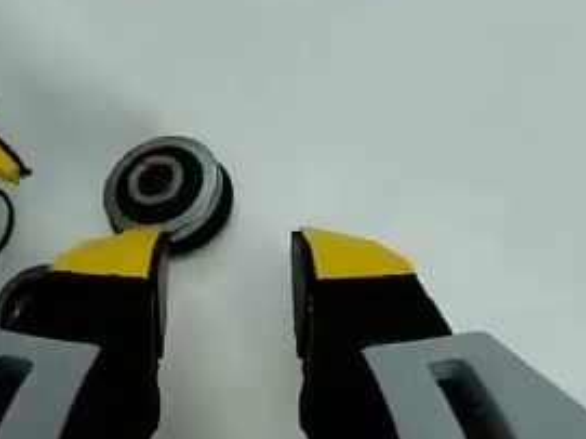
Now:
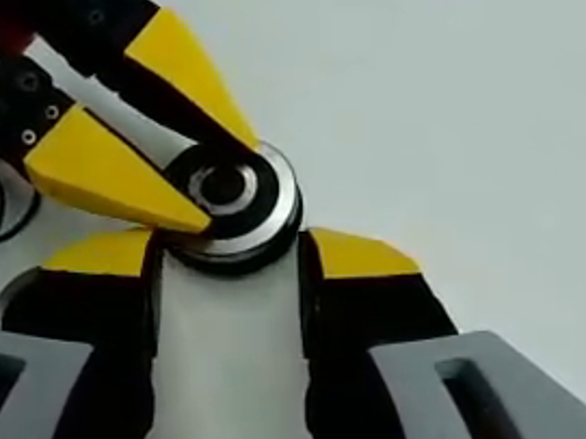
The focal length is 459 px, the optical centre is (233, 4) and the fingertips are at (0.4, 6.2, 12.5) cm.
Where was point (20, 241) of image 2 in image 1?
[1, 260]
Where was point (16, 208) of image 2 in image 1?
out of view
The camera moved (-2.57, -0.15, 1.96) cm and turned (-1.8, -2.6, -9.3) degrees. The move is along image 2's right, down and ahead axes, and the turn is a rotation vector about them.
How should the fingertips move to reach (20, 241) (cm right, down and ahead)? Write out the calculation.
Match in image 1: (1, 260)
Lens distortion: too large to triangulate
Depth ≈ 13.3 cm
Right of the camera ≈ -7.5 cm
Down from the camera ≈ 8.3 cm
Offset = (right, down, depth) − fingertips = (-7.5, 8.3, 13.3) − (0.4, 6.2, 12.5) = (-7.9, 2.1, 0.8) cm
Would the fingertips close on that exact spot? no
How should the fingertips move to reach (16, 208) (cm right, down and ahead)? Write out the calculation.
Match in image 1: out of view, so can't triangulate
Depth ≈ 14.4 cm
Right of the camera ≈ -8.0 cm
Down from the camera ≈ 7.6 cm
Offset = (right, down, depth) − fingertips = (-8.0, 7.6, 14.4) − (0.4, 6.2, 12.5) = (-8.4, 1.4, 1.9) cm
Would the fingertips close on that exact spot? no
